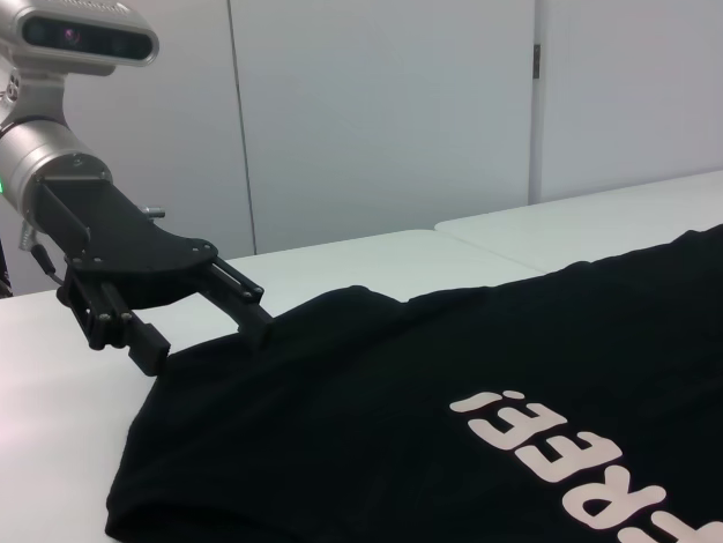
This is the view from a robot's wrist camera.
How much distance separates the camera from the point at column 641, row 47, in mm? Roughly 974 millimeters
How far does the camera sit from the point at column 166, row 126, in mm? Roughly 754 millimeters
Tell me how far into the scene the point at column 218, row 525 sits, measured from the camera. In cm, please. Roughly 34.7 centimeters
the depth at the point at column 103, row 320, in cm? Roughly 35.4 centimeters
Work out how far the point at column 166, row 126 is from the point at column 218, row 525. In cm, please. Roughly 51.3 centimeters
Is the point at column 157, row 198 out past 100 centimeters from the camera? No
